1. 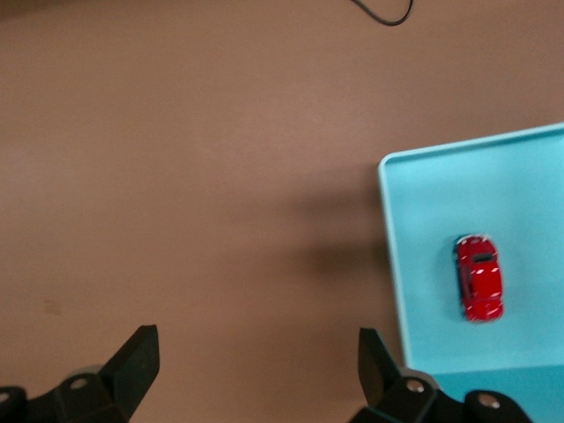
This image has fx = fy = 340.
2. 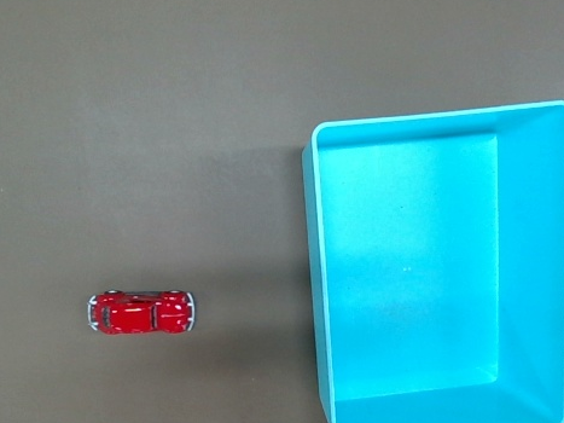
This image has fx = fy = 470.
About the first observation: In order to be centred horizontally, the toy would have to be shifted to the left.
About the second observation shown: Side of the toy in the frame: left.
